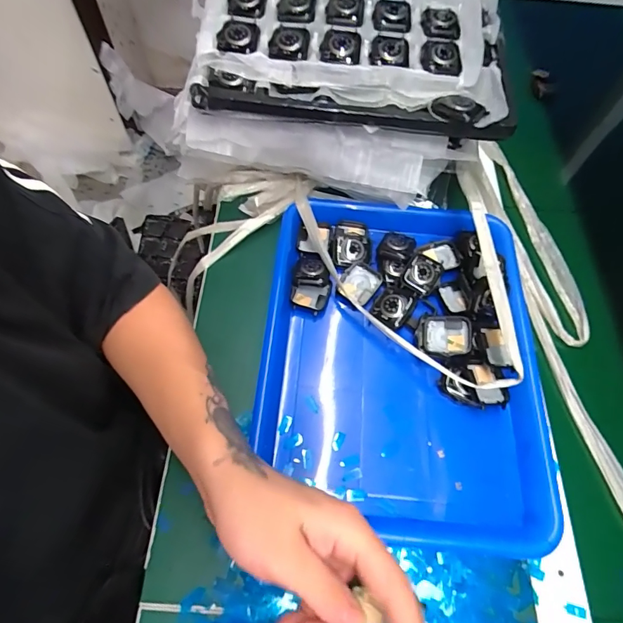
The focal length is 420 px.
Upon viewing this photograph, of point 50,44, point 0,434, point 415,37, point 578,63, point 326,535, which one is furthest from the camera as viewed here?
point 50,44

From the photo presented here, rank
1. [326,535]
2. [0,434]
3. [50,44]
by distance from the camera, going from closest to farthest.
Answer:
[326,535], [0,434], [50,44]

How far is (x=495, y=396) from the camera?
37.0 centimetres

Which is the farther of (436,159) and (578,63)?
(578,63)

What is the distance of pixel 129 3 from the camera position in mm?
1368

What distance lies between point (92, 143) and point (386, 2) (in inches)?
47.96

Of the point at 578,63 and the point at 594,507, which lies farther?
the point at 578,63

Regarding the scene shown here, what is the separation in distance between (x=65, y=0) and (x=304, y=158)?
3.591 feet

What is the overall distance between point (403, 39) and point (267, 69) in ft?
0.455

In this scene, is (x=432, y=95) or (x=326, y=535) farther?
(x=432, y=95)

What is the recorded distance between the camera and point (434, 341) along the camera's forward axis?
402mm

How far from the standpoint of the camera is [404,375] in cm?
40.0

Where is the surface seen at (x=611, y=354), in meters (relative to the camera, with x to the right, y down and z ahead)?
(0.461, 0.067, 0.640)

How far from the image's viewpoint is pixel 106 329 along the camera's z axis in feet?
1.161

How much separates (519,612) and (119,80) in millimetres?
1508

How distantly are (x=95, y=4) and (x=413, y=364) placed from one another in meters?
1.311

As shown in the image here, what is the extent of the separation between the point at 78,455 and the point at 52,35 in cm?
125.9

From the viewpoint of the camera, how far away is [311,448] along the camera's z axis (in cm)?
36.6

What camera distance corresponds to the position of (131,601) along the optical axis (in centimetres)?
40.7

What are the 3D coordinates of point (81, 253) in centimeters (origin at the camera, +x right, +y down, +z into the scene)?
(-17.6, -4.4, 31.9)

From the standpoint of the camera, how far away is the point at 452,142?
429mm

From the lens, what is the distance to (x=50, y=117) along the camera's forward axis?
49.05 inches

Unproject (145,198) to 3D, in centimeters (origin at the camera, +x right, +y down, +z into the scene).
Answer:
(-56.6, -38.7, 142.2)
